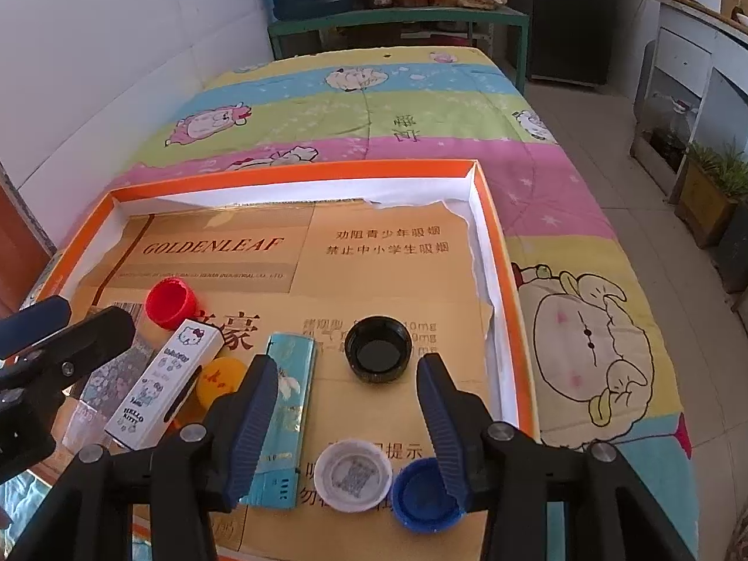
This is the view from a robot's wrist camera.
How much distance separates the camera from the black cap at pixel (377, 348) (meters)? 0.16 meters
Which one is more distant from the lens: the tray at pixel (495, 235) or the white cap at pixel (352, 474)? the tray
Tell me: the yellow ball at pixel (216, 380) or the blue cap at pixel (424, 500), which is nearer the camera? the blue cap
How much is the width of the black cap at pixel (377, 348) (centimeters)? 3 centimeters
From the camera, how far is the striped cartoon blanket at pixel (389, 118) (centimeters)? 34 centimeters
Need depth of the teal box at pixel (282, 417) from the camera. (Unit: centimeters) 14 centimeters
